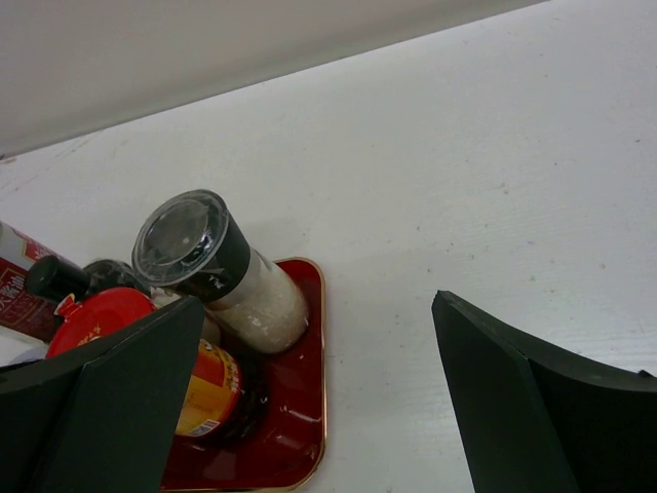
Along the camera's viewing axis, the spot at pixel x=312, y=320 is 0.32 m out.
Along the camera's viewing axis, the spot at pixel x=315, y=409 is 0.28 m out.
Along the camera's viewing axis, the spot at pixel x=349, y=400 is 0.28 m out.
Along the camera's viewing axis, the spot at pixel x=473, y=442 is 0.11 m out.
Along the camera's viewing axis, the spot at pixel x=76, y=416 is 0.08 m out.
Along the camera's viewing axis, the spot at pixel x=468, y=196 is 0.33 m out.
